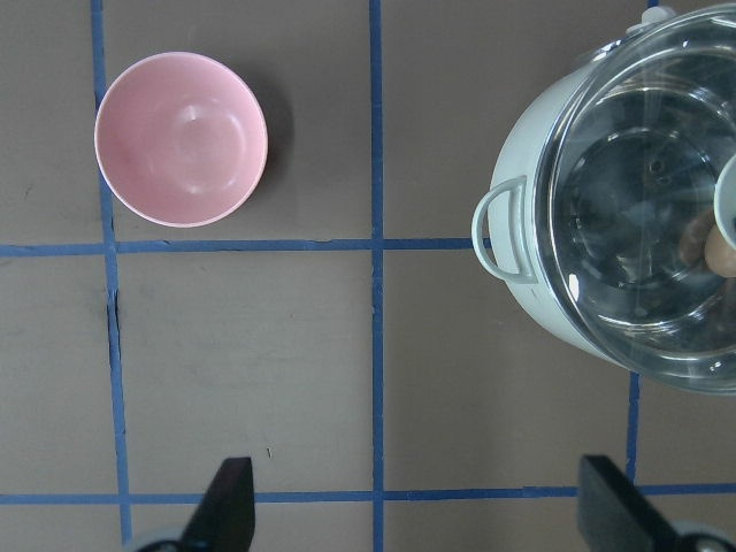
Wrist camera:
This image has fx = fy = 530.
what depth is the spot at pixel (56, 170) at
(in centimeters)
Somewhere near 47.1 cm.
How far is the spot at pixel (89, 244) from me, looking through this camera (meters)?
Roughly 0.478 m.
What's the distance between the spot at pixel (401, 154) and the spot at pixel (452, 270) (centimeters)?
Close to 11.4 cm.
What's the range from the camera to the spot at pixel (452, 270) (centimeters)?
The depth is 48.4 cm.
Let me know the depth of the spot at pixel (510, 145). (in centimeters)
The spot at pixel (510, 145) sits about 42.1 cm away.
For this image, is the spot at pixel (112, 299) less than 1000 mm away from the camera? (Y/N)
Y.
